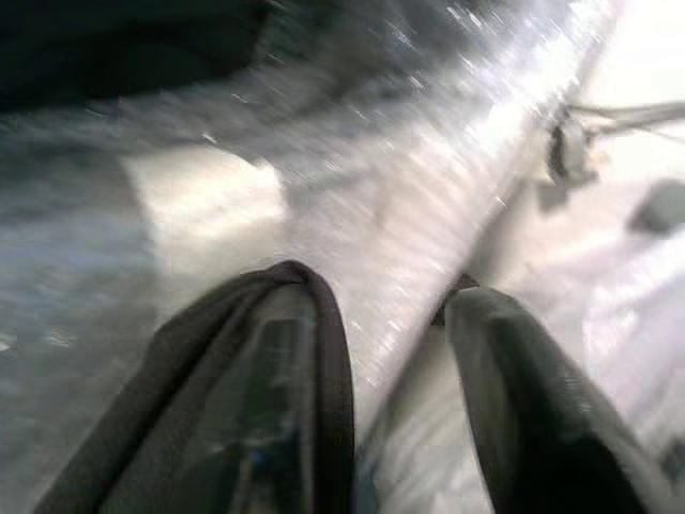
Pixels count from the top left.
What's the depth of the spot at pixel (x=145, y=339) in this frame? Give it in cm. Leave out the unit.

9.6

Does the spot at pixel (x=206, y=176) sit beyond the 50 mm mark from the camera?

yes

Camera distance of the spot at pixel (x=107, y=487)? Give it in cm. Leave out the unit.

7.0

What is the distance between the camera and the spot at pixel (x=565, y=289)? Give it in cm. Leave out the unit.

39.2

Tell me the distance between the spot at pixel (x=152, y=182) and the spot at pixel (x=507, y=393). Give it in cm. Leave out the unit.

7.9

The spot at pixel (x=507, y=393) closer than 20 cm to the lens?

yes

